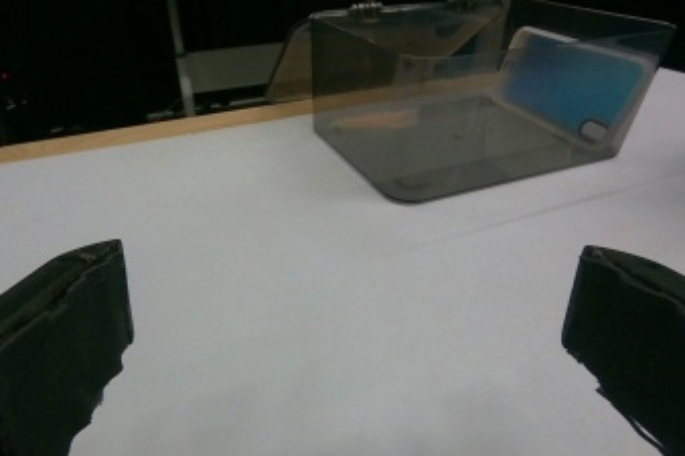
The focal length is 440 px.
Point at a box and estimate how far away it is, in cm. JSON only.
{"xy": [477, 94], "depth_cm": 27.4}
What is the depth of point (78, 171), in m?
0.361
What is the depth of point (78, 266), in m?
0.075
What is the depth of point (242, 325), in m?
0.223
